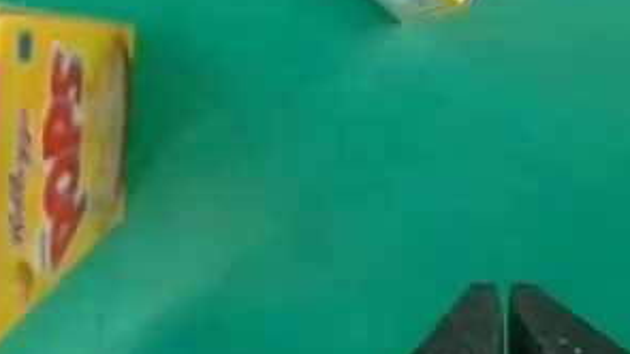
The z-distance from the camera to the spot at (573, 207) is 27.8 centimeters.
The depth of the spot at (385, 88) is 26.7 centimeters.
The estimated distance from the spot at (449, 148) to the spot at (287, 97) is 6.6 centimeters.
The distance between the lens and the spot at (287, 97) is 26.8 centimeters.
In camera coordinates, the spot at (142, 133) has a depth of 26.9 centimeters.
Measured from the camera, the spot at (212, 111) is 26.8 centimeters away.
The distance from the camera to the spot at (485, 248) is 28.1 centimeters.
